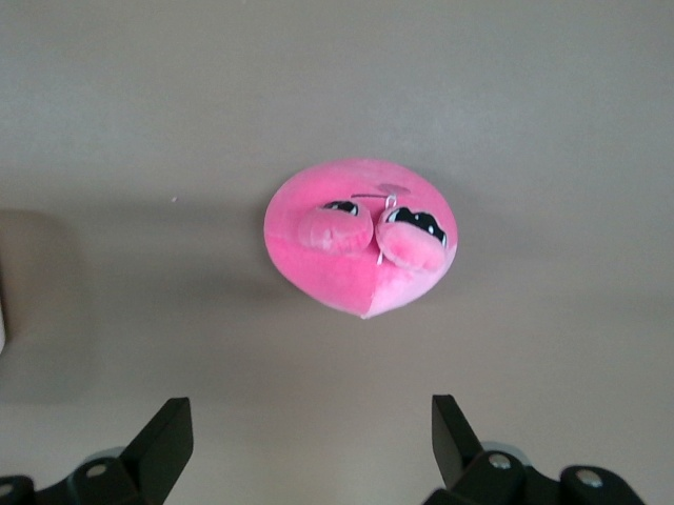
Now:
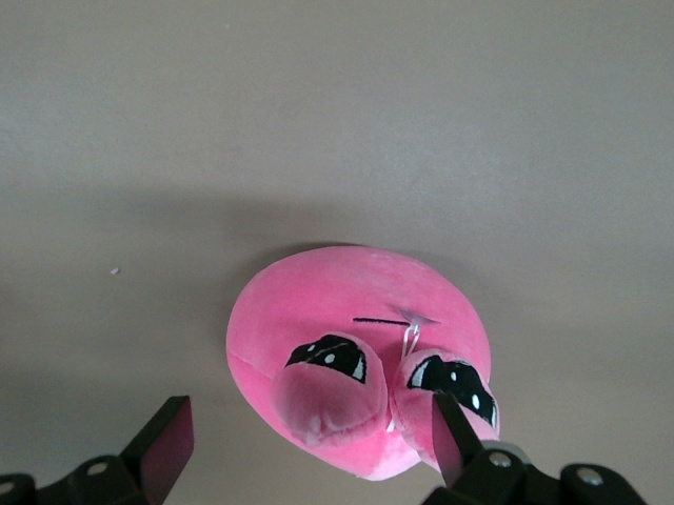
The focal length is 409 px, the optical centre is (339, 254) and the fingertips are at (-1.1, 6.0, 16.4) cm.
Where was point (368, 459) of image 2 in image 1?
[367, 288]
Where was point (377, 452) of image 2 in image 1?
[373, 282]
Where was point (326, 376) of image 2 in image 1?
[333, 212]
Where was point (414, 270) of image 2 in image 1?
[395, 169]
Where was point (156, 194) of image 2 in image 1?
[200, 137]
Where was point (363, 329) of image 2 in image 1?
[358, 200]
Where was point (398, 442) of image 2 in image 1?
[386, 271]
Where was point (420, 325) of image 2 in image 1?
[397, 196]
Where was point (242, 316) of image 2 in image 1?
[275, 207]
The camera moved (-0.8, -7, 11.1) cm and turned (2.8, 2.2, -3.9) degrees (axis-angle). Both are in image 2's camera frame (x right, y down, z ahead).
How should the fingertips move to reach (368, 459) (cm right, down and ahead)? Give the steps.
In image 1: (367, 288)
Lens distortion: small
Without the rotation = (367, 288) rotated by (-2.8, -2.2, 3.9) degrees = (348, 309)
Shift in y = 309 - 459 = -150 px
Pixels from centre = 309 - 254 = 55 px
Depth = (focal length * move down - pixels from centre * move ahead) / shift = (409 * (-7) - 55 * 11.1) / (-150) = (-2863 - 610.5) / (-150) = -3473.5 / (-150) = 23.2 cm
Right of the camera = (x - centre x) * depth / focal length = (368 - 339) * 23.2 / 409 = 1.6 cm
Down from the camera = (y - centre y) * depth / focal length = (459 - 254) * 23.2 / 409 = 11.6 cm
Offset = (right, down, depth) - fingertips = (1.6, 11.6, 23.2) - (-1.1, 6.0, 16.4) = (2.7, 5.6, 6.8) cm
Between the fingers? no
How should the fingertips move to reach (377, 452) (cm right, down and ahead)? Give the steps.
In image 1: (373, 282)
Lens distortion: small
Without the rotation = (373, 282) rotated by (-2.8, -2.2, 3.9) degrees = (355, 304)
Shift in y = 304 - 452 = -148 px
Pixels from centre = 304 - 254 = 50 px
Depth = (focal length * move down - pixels from centre * move ahead) / shift = (409 * (-7) - 50 * 11.1) / (-148) = (-2863 - 555) / (-148) = -3418 / (-148) = 23.1 cm
Right of the camera = (x - centre x) * depth / focal length = (377 - 339) * 23.1 / 409 = 2.1 cm
Down from the camera = (y - centre y) * depth / focal length = (452 - 254) * 23.1 / 409 = 11.2 cm
Offset = (right, down, depth) - fingertips = (2.1, 11.2, 23.1) - (-1.1, 6.0, 16.4) = (3.2, 5.2, 6.7) cm
Between the fingers? no
